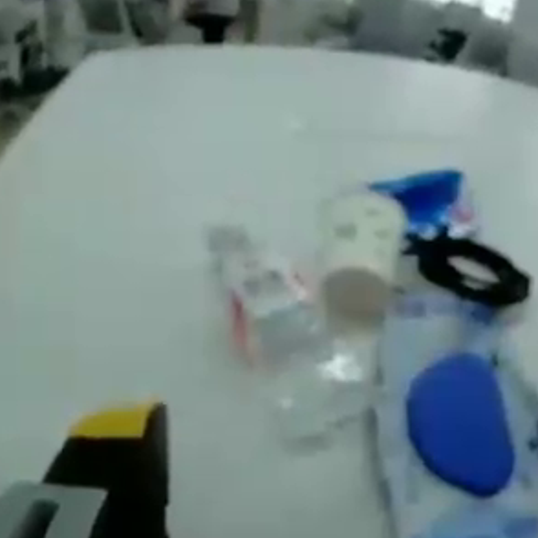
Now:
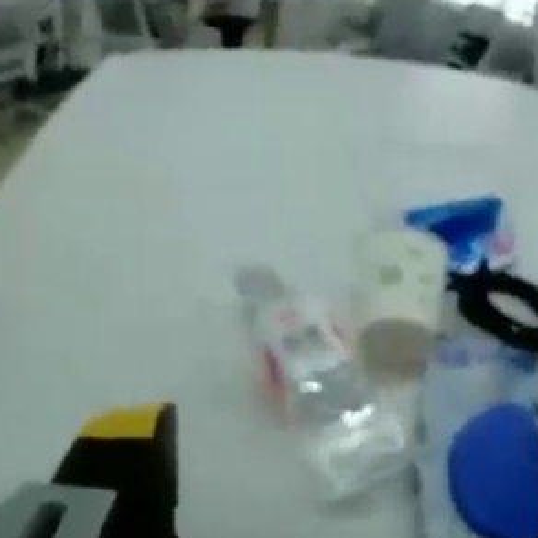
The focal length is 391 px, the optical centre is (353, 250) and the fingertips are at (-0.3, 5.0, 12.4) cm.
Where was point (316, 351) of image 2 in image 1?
[276, 293]
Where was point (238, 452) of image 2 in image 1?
[209, 394]
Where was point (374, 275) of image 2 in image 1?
[332, 231]
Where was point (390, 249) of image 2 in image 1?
[349, 211]
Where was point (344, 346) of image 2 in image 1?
[305, 291]
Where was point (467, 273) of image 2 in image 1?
[427, 238]
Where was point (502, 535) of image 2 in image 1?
[464, 480]
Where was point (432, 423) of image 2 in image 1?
[389, 368]
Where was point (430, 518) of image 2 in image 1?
[388, 457]
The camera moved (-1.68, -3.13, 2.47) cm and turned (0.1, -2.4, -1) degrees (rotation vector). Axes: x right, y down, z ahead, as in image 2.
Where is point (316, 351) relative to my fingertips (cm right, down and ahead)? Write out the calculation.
Match in image 1: (276, 293)
Lens distortion: small
With the camera's turn undone = (276, 293) rotated by (-0.1, 2.4, 1) degrees = (292, 292)
Parallax in y = 292 - 351 = -59 px
Pixels from centre = 292 - 250 = 42 px
Depth = (focal length · move down - pixels from centre · move ahead) / parallax = (391 · (-3.13) - 42 · 2.47) / (-59) = (-1223.83 - 103.74) / (-59) = -1327.57 / (-59) = 22.5 cm
Right of the camera ≈ -2.2 cm
Down from the camera ≈ 6.0 cm
Offset = (right, down, depth) - fingertips = (-2.2, 6.0, 22.5) - (-0.3, 5.0, 12.4) = (-1.9, 1.0, 10.1) cm
Is that point where the fingertips would close? no
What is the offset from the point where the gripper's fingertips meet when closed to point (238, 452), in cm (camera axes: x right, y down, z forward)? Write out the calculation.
Match in image 1: (209, 394)
Lens distortion: too large to triangulate
Depth by eye ≈ 20.5 cm
Right of the camera ≈ -6.9 cm
Down from the camera ≈ 12.2 cm
Offset = (right, down, depth) - fingertips = (-6.9, 12.2, 20.5) - (-0.3, 5.0, 12.4) = (-6.6, 7.2, 8.1) cm
Is that point where the fingertips would close? no
